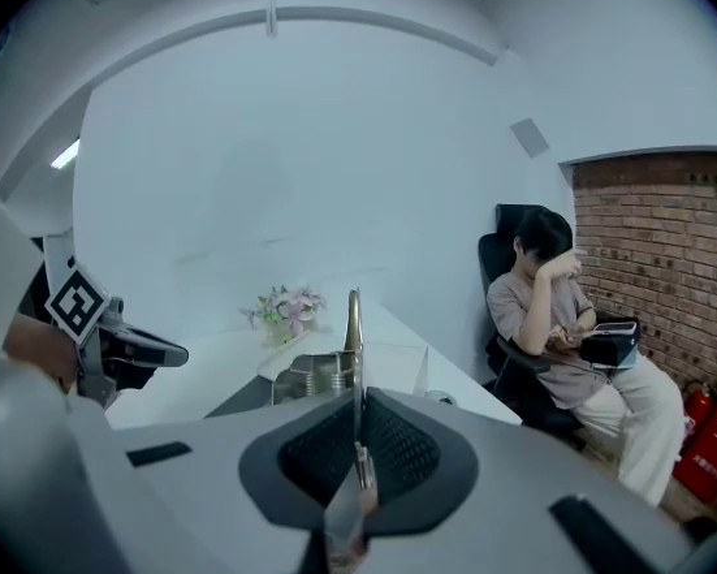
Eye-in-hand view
Find out if the plain white wall seen at x=270, y=155 is farther than 1100 mm from the camera
Answer yes or no. Answer: No
Camera-to-point at x=475, y=254 range (millimeters)? Answer: Around 841 mm.
Camera distance of the black office chair seen at x=500, y=257 (millimeters)? Answer: About 785 mm.
The point at x=371, y=363 is how far from the camera (millimeters)? Answer: It's 274 mm away.
What's the straight distance from the plain white wall seen at x=270, y=155 over to the point at x=379, y=237 (millimeters)? Answer: It's about 491 mm.
